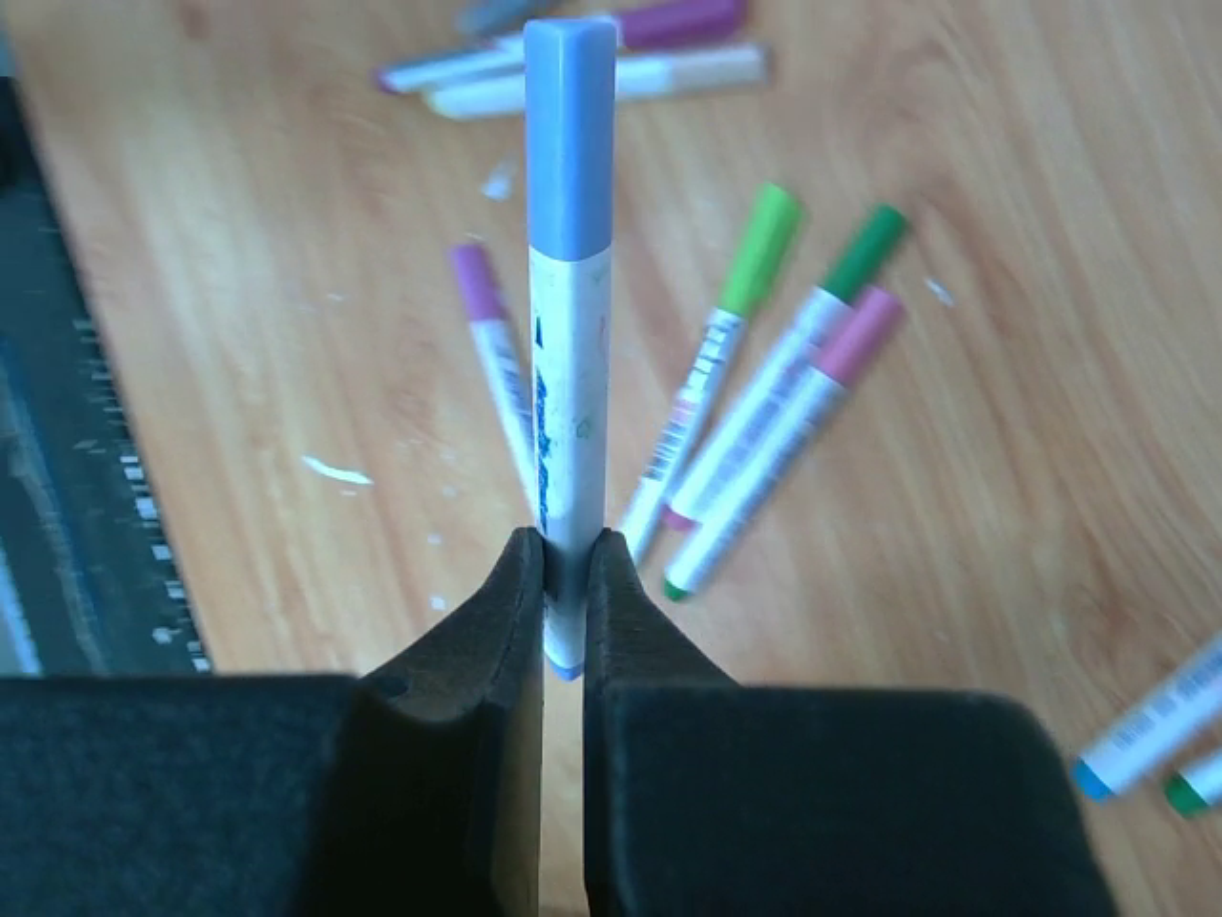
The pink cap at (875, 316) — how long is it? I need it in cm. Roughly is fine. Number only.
3
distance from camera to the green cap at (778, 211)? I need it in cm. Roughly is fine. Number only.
23
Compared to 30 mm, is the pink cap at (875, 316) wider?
No
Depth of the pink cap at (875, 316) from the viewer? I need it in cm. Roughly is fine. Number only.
23
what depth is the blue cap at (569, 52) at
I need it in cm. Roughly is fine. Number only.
9
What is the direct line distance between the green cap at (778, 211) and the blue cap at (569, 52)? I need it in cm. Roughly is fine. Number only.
16
